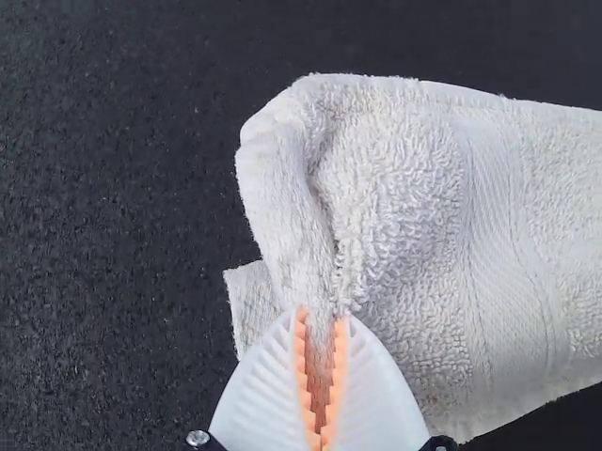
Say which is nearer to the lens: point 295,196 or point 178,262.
point 295,196
